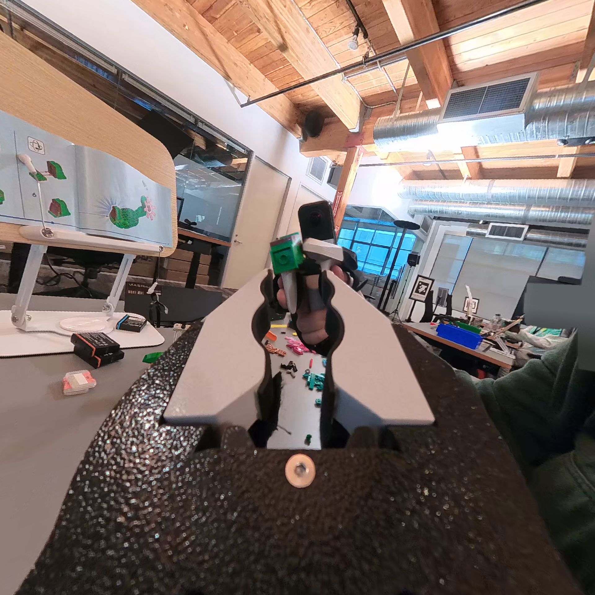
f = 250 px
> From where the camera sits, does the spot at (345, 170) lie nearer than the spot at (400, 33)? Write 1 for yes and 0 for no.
0
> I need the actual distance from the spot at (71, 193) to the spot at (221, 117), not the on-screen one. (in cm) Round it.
Approximately 430 centimetres
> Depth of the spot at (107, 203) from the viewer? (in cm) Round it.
Approximately 39 centimetres
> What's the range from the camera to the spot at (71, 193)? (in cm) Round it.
Approximately 35 centimetres
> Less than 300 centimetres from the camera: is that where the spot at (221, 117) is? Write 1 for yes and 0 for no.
0
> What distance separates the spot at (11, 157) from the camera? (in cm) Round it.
Approximately 29 centimetres
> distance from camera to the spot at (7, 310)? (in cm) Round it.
Approximately 42 centimetres
